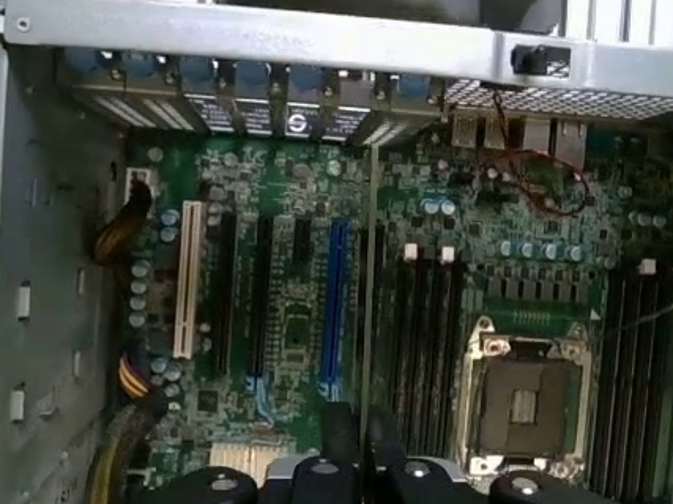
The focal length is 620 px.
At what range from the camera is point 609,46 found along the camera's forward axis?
20.9 centimetres

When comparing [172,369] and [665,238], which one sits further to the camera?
[665,238]

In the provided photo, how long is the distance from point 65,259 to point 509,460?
27.1 centimetres

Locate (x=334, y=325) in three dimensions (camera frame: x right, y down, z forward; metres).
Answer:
(-0.001, 0.041, 0.347)

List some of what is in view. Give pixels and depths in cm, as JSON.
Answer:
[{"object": "ram", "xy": [404, 333], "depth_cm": 36.0}]

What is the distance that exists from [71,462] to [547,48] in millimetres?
275

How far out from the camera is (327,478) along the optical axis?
4.27 inches

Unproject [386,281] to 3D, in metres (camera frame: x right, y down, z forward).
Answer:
(0.029, 0.017, 0.359)

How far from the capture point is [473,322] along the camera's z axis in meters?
0.365

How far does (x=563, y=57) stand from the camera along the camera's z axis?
20.8 centimetres

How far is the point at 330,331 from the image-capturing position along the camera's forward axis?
0.348 meters

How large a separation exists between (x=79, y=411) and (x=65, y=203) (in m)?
0.109

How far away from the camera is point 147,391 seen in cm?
30.7

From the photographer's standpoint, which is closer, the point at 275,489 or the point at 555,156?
the point at 275,489

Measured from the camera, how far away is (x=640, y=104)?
0.232 m

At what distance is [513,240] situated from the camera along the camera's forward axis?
0.364 meters

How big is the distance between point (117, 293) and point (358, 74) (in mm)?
197

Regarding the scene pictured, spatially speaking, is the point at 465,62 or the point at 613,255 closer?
the point at 465,62
